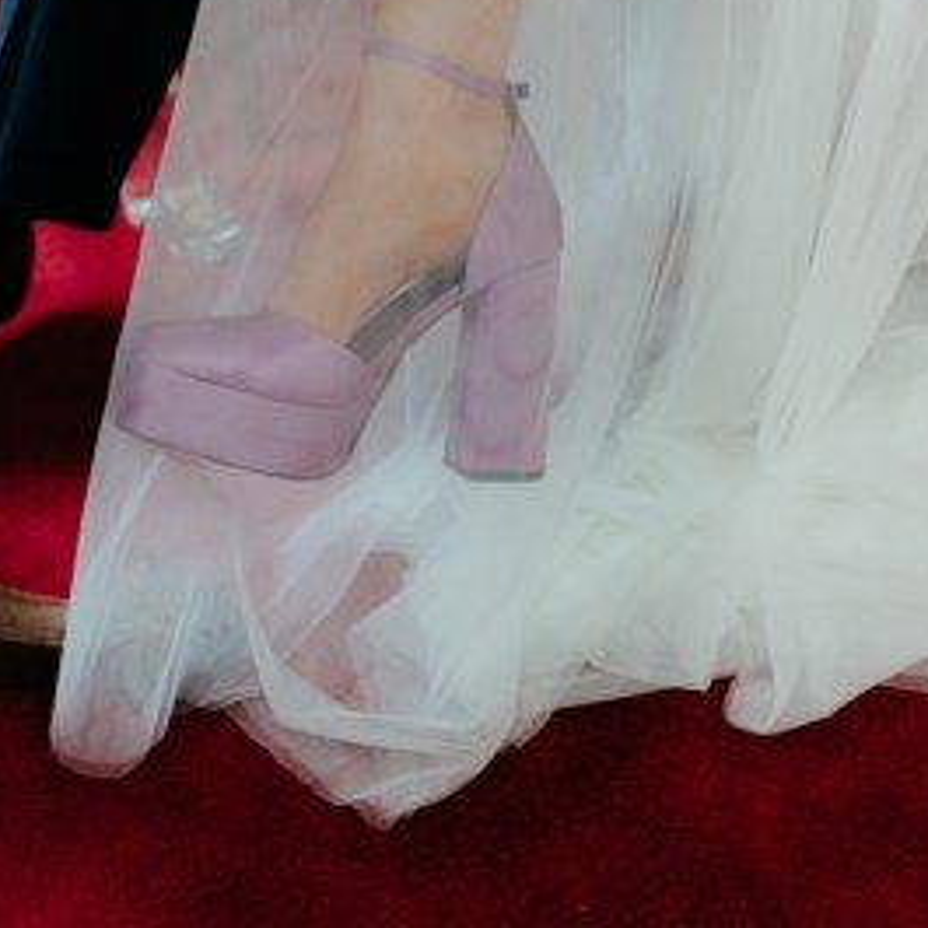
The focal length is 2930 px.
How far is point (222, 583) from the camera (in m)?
1.46
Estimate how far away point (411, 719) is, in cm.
141.8
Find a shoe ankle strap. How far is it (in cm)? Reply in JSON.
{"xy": [446, 68], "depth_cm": 144.2}
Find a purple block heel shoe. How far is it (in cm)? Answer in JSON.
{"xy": [341, 383], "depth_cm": 140.4}
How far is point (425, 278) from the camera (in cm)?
144.6
